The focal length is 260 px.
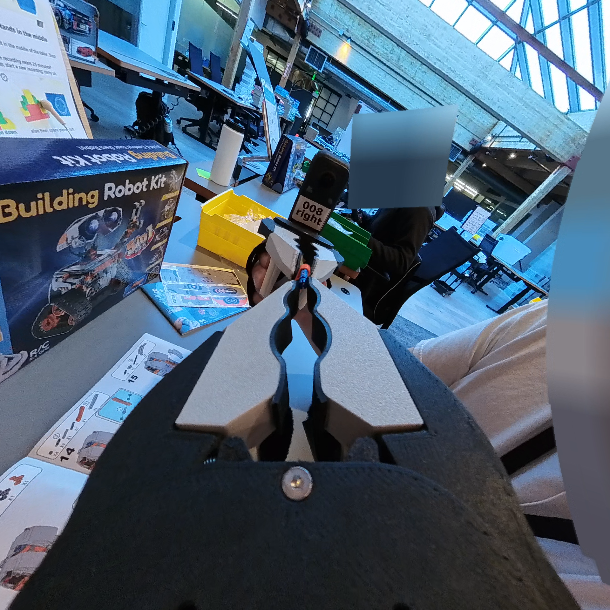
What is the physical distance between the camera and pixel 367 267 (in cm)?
118.1

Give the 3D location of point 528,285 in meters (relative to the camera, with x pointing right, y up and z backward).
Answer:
(3.794, 0.326, -4.338)

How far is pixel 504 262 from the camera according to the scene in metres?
4.504

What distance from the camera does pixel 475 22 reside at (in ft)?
15.750

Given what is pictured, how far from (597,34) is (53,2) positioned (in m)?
7.780

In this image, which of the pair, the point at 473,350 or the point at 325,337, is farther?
the point at 473,350

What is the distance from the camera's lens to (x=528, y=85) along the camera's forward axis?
4761mm

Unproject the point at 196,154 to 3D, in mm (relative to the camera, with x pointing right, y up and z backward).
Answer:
(-1472, 2047, -3482)

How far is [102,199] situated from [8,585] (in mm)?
324

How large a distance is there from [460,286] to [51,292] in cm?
578.5

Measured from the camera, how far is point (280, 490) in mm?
50

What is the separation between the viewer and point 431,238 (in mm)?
3524

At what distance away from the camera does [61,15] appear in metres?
1.324

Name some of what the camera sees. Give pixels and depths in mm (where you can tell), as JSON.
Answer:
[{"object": "dark blue kit box", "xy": [82, 231], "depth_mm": 263}, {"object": "booklet", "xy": [198, 297], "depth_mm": 500}, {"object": "yellow bin", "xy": [231, 224], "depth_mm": 586}, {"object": "small blue pin", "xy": [304, 278]}, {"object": "green bin", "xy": [349, 240], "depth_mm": 873}]

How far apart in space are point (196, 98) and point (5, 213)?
492.9 centimetres

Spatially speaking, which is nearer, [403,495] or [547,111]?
[403,495]

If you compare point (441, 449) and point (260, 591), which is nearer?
point (260, 591)

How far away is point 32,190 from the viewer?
19.8cm
